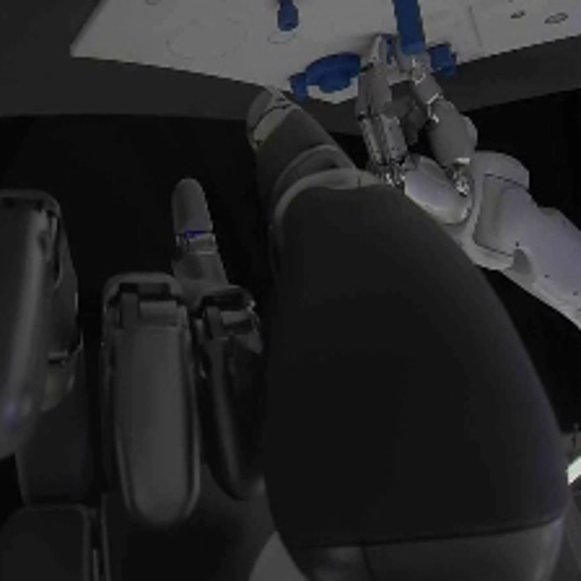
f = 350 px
Which is closer: pixel (208, 86), pixel (268, 45)? Use a full sentence.
Between pixel (208, 86) and pixel (268, 45), the lens is nearest to pixel (268, 45).
From where the camera is, is pixel (133, 55) the more distant one compared to pixel (16, 47)? True or false?
true
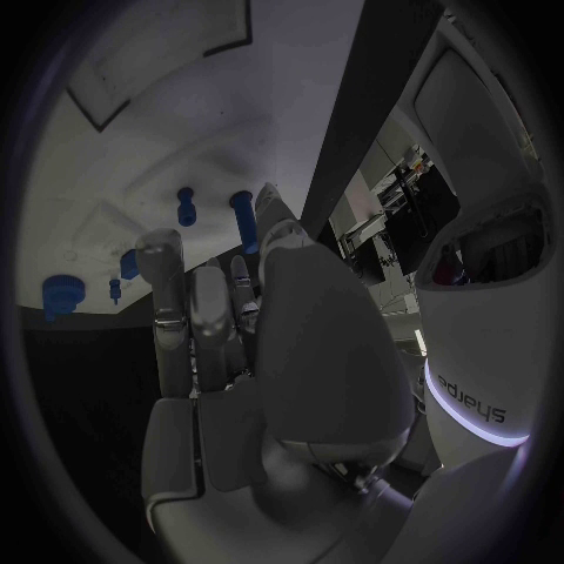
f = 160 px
Which is closer: pixel (140, 315), pixel (281, 148)? Use a full sentence.
Between pixel (140, 315) and pixel (281, 148), the lens is nearest to pixel (281, 148).
From where the camera is, is pixel (156, 223) the more distant one compared to pixel (403, 148)? True or false?
false
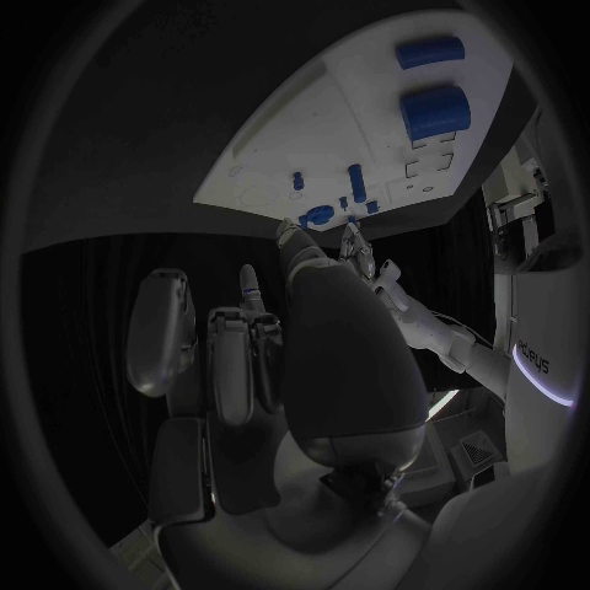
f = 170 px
Which is closer: pixel (288, 156), pixel (430, 242)? Use a full sentence.
Between pixel (288, 156) and pixel (430, 242), the lens is nearest to pixel (288, 156).
From where the camera is, is pixel (253, 132) the more distant one compared to pixel (169, 212)? True or false?
false
